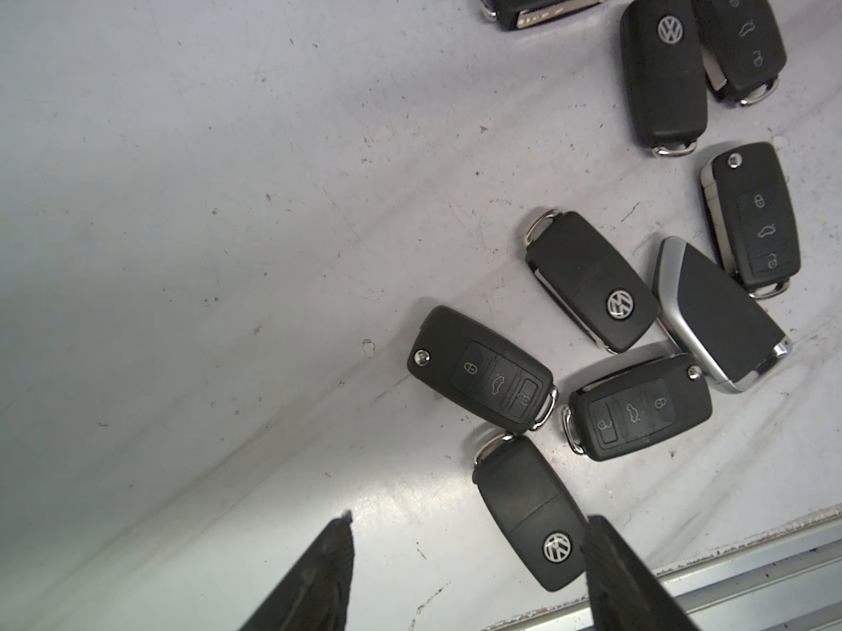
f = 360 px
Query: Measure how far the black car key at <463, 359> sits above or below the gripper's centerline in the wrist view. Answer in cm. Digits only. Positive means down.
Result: -0.6
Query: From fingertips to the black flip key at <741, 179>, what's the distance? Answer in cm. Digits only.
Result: 18.7
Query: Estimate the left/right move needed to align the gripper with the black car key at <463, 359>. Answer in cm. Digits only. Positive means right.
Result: +0.5
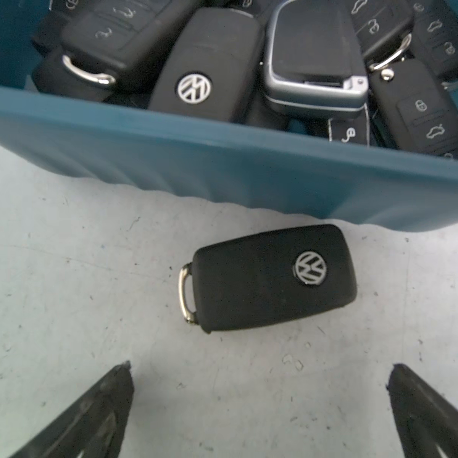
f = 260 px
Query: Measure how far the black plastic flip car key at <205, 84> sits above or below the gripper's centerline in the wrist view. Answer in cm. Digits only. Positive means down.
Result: -8.9
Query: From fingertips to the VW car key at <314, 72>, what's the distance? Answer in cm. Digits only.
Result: 10.5
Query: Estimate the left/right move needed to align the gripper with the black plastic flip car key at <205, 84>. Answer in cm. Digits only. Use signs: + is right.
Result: -1.5
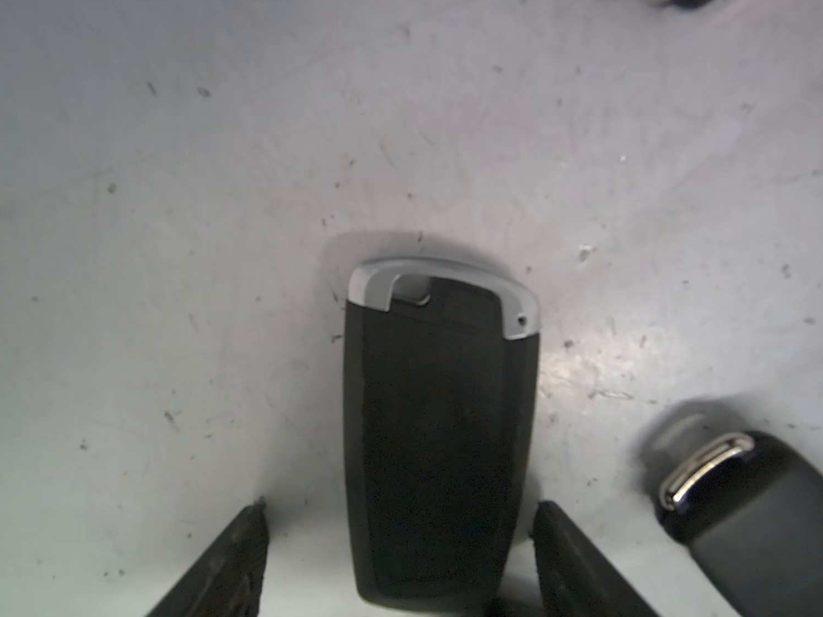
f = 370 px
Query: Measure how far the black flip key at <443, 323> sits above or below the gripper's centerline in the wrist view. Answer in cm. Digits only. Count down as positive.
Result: -5.2
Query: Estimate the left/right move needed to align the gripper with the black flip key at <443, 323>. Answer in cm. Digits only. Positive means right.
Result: +1.2
